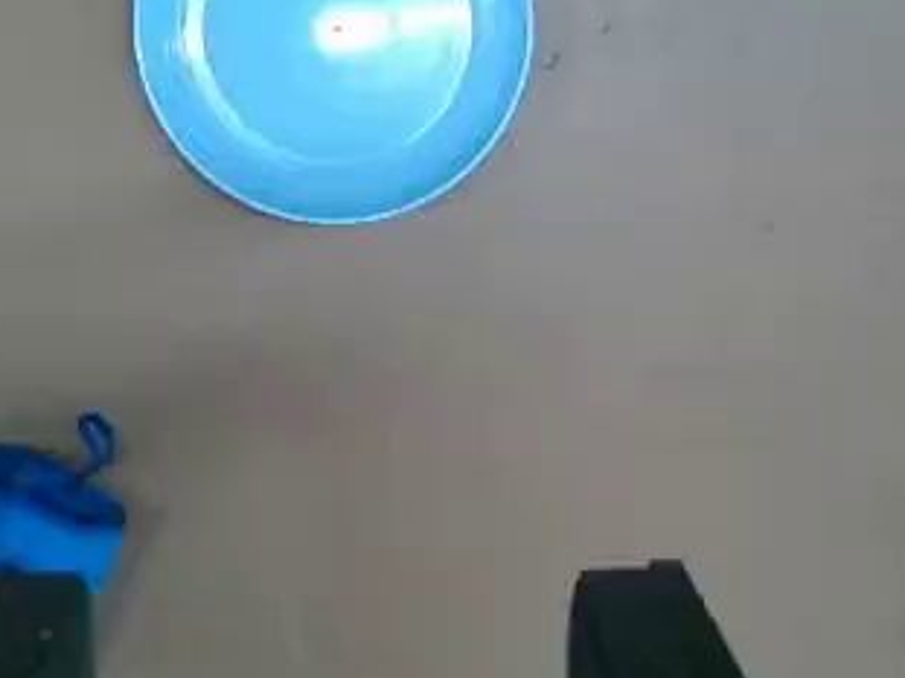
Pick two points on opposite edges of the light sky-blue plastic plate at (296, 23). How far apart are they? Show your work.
Actual size ≈ 19.8 cm
Opposite edges: (135, 23), (531, 23)
Apparent size = 531 - 135 = 396 px
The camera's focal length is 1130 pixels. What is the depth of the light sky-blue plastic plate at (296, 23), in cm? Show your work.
Distance = focal length * actual size / apparent size = 1130 * 19.8 / 396 = 56.5 cm
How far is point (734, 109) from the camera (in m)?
0.597
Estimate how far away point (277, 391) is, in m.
0.604
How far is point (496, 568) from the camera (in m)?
0.622
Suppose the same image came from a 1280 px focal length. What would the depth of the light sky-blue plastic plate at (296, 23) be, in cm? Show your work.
Distance = focal length * actual size / apparent size = 1280 * 19.8 / 396 = 64.0 cm
